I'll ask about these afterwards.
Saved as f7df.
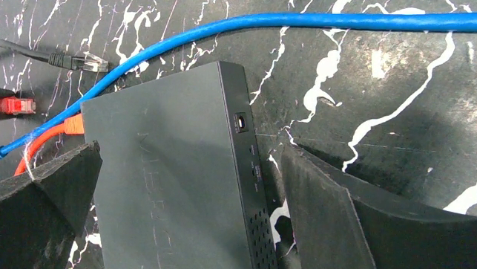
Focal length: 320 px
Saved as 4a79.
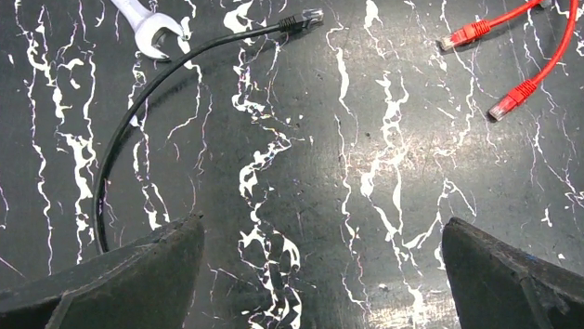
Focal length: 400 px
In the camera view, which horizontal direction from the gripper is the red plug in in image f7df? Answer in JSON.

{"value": "left"}

